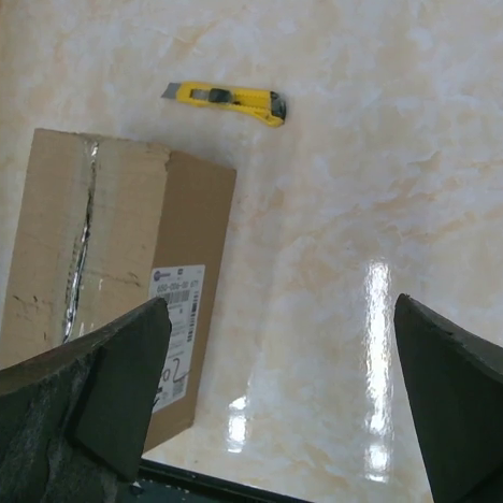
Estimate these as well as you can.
Operator: Given that the yellow utility knife at pixel column 266, row 105 won't move, must the white label at pixel column 177, row 285 go left or right to reach it?
Robot: right
Operator: Does the box at pixel column 123, row 220 sit left of your fingertips? Yes or no?
Robot: Yes.
Operator: In this photo, would you say the box at pixel column 123, row 220 is down or up from the yellow utility knife at pixel column 266, row 105?
Robot: down
Operator: Which way in the image, up or down, should the robot move the white label at pixel column 177, row 285 to put it at the yellow utility knife at pixel column 266, row 105?
Robot: up
